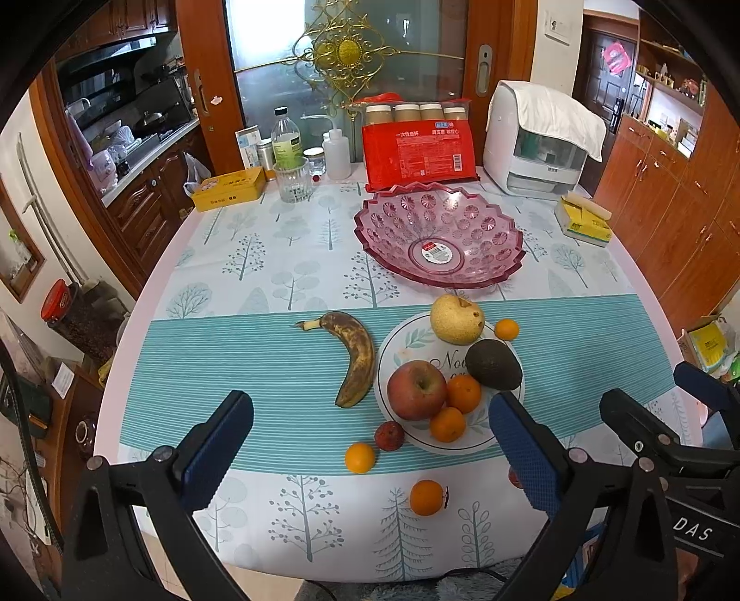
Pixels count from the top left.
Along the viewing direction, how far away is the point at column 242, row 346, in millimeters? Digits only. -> 379
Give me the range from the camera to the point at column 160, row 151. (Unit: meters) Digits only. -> 1.139
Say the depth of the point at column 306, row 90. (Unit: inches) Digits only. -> 22.4
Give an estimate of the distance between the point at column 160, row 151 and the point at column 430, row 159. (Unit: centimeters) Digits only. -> 160.7
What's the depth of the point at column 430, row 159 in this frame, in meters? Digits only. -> 0.566
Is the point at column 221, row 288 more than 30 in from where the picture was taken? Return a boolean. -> False
